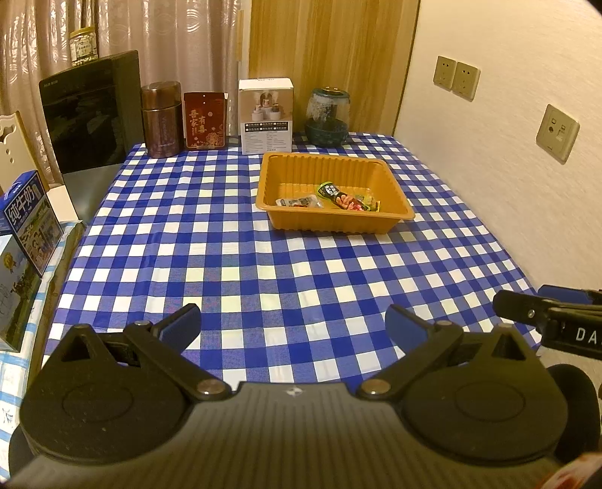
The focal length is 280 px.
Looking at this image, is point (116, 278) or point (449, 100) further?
point (449, 100)

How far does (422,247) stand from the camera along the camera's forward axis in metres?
0.489

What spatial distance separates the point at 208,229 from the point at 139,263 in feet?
0.452

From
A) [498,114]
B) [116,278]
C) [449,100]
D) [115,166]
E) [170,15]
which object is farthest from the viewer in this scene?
[170,15]

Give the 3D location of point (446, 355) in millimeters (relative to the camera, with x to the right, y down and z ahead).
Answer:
(47, 37, 72)

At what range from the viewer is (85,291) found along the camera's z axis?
346 millimetres

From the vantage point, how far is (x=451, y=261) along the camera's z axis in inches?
18.27

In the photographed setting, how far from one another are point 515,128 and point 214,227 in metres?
0.653

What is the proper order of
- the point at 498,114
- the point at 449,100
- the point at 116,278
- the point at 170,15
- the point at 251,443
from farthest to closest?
the point at 170,15 → the point at 449,100 → the point at 498,114 → the point at 116,278 → the point at 251,443

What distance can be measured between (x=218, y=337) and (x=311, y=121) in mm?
619

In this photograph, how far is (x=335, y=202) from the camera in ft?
1.829

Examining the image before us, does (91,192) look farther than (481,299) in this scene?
Yes

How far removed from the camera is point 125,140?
774mm

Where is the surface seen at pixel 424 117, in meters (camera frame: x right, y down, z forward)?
(0.396, -0.363, 0.726)

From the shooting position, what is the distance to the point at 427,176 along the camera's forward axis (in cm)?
70.4

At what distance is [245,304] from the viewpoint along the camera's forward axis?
1.233 ft

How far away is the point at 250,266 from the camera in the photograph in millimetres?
430

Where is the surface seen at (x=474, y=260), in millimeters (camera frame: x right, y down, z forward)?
(357, 46, 469)

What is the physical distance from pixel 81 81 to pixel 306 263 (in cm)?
88.7

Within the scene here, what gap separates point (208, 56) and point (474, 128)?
1364 millimetres

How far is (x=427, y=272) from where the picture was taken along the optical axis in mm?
442

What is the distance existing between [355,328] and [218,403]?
33.0 centimetres
